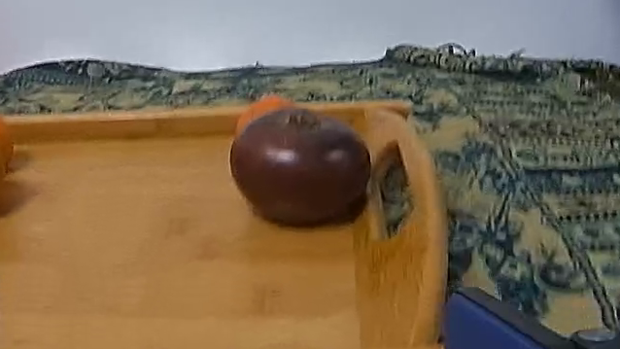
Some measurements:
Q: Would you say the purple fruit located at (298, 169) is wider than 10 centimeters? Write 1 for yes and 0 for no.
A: 0
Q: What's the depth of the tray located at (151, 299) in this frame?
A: 28.4 centimeters
